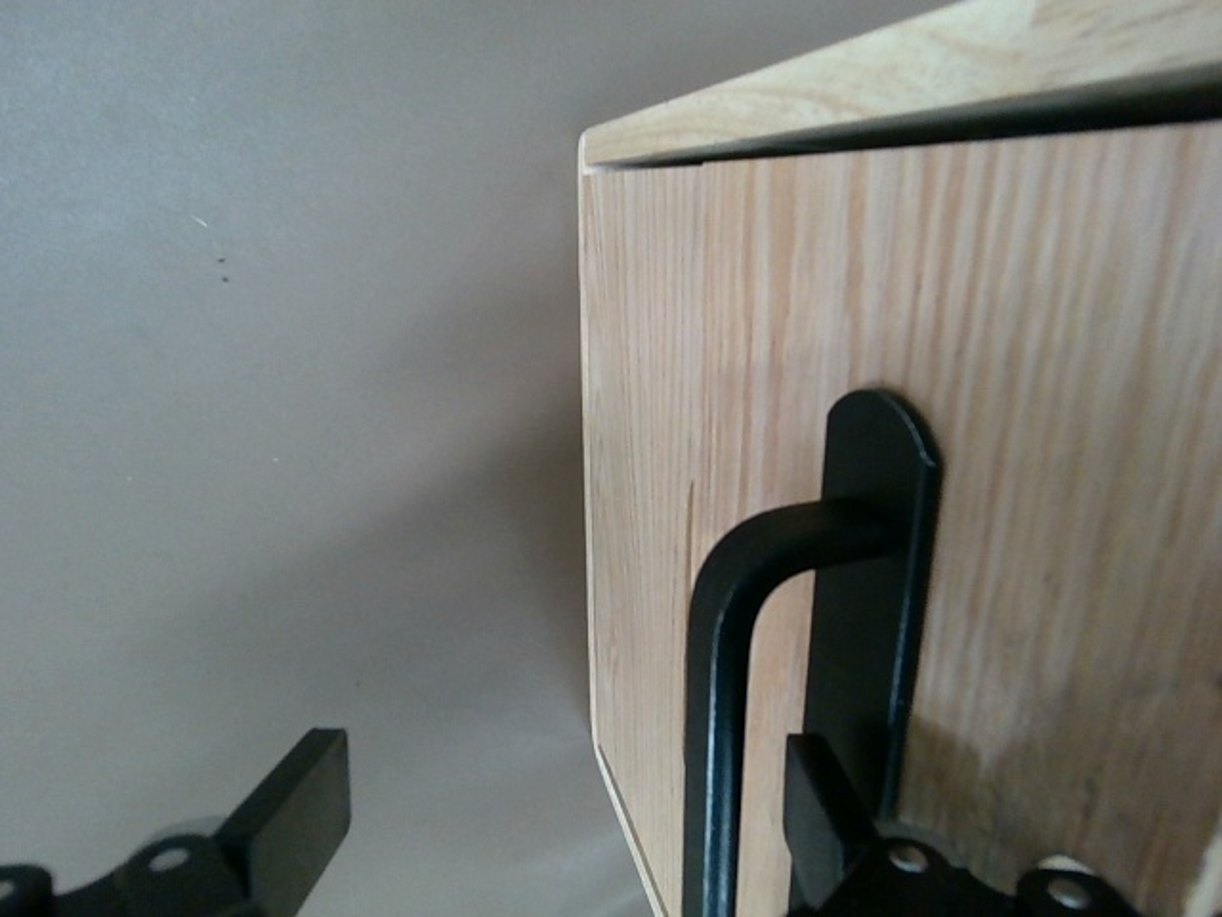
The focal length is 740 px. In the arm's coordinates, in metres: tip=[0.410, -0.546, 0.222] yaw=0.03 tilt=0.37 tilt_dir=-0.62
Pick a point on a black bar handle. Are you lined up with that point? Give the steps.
Black bar handle: at (736, 669)
Spot straight below the gripper: (455, 420)
Gap right in the image ~ 0.021 m
Gap up in the image ~ 0.032 m (measured in the arm's xy plane; from this camera angle, the point appears below the landing spot)
Image right, in the arm's axes = (cos(yaw), sin(yaw)) = (cos(0.03), sin(0.03)) = (1.000, 0.030)
Image up, in the arm's axes = (-sin(yaw), cos(yaw)) = (-0.030, 1.000)
Move = gap right * image right + gap up * image up = 0.021 * (1.000, 0.030) + 0.032 * (-0.030, 1.000) = (0.020, 0.033) m
New position = tip + move = (0.410, -0.546) + (0.020, 0.033) = (0.430, -0.513) m
Length of the move = sqrt(0.020**2 + 0.033**2) = 0.039 m
Lined up (within 0.02 m)? 0.039 >= 0.02, so no
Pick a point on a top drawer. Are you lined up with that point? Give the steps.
Top drawer: at (993, 516)
Spot straight below the gripper: (455, 420)
Gap right in the image ~ 0.051 m
Gap up in the image ~ 0.064 m (measured in the arm's xy plane; from this camera angle, the point appears below the landing spot)
Image right, in the arm's axes = (cos(yaw), sin(yaw)) = (cos(0.03), sin(0.03)) = (1.000, 0.030)
Image up, in the arm's axes = (-sin(yaw), cos(yaw)) = (-0.030, 1.000)
Move = gap right * image right + gap up * image up = 0.051 * (1.000, 0.030) + 0.064 * (-0.030, 1.000) = (0.049, 0.066) m
New position = tip + move = (0.410, -0.546) + (0.049, 0.066) = (0.459, -0.480) m
Length of the move = sqrt(0.049**2 + 0.066**2) = 0.082 m
Lined up (within 0.02 m)? 0.082 >= 0.02, so no
